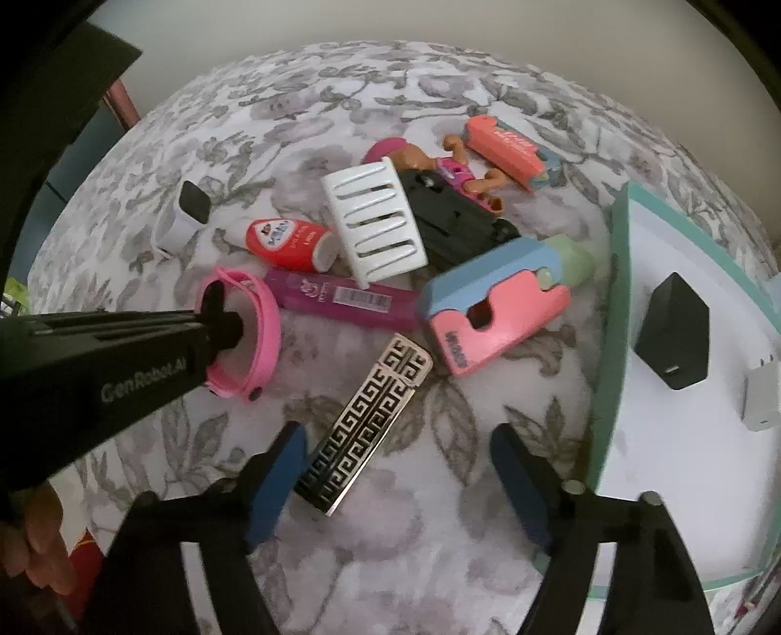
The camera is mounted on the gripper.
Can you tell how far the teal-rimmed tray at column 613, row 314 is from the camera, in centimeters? Estimated at 12.2 cm.
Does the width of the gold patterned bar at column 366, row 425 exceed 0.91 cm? yep
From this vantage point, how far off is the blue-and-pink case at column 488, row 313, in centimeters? 11.7 cm or so.
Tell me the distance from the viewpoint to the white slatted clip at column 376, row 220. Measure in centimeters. About 11.3 cm.
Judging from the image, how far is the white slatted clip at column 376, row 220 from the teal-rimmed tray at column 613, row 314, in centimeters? It's about 12.3 cm.
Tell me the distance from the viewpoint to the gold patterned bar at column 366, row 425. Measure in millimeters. It's 113 mm away.
